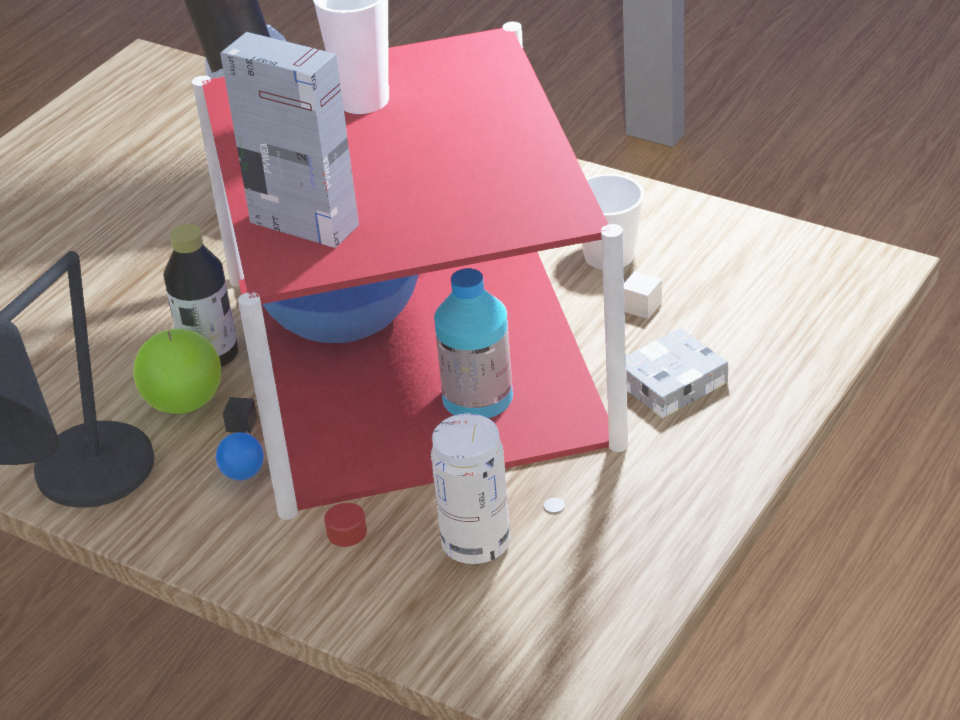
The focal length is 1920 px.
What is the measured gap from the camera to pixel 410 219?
65.58 inches

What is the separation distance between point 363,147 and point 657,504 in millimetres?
421

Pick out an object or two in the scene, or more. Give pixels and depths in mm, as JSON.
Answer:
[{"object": "box", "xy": [291, 138], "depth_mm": 1587}, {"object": "coin", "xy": [554, 505], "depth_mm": 1728}]

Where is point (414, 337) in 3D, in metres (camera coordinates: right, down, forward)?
(-0.066, -0.023, 1.921)

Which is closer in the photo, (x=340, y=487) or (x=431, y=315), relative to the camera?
(x=340, y=487)

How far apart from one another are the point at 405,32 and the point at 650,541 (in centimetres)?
250.4

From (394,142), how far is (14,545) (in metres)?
1.382

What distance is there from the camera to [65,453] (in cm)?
180.5

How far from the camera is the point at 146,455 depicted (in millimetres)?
1796

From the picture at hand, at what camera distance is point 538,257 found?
79.20 inches

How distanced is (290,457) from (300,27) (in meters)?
2.421

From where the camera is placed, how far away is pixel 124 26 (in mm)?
4128

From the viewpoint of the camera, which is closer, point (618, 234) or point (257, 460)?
point (618, 234)

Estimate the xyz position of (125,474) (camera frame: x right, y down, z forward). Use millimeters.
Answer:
(-328, 106, 1776)

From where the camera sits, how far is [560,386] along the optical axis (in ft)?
6.059

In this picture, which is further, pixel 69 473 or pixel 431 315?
pixel 431 315

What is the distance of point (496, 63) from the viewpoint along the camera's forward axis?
1860 millimetres

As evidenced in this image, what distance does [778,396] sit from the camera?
1825 millimetres
